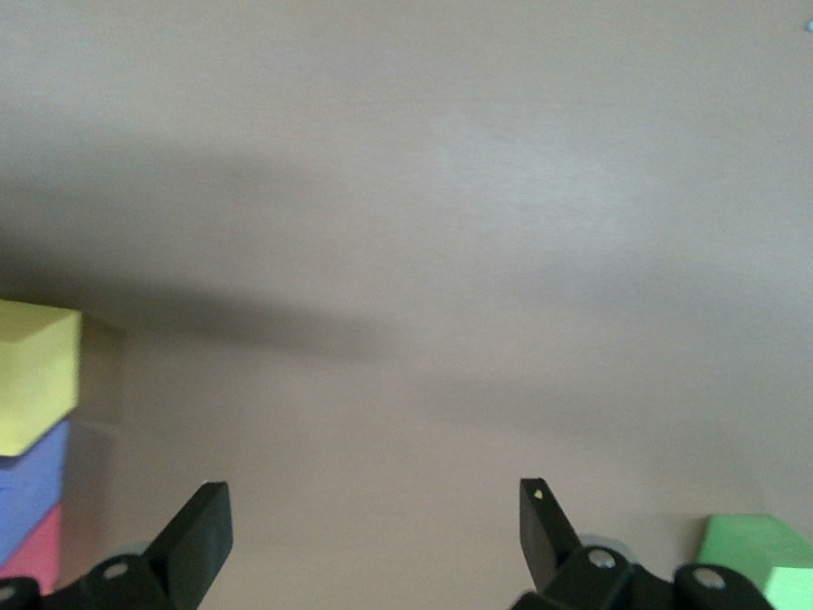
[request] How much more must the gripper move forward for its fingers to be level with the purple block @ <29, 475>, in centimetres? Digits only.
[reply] 11.4
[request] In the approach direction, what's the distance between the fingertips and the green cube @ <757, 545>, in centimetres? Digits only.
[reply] 19.0
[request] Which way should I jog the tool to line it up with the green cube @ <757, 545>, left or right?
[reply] right
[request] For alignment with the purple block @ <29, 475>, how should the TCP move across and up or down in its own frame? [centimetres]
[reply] 20.7 left, 5.1 down
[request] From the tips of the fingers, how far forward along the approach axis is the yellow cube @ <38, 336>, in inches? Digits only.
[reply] 4.0
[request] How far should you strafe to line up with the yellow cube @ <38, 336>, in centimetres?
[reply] 18.5 left
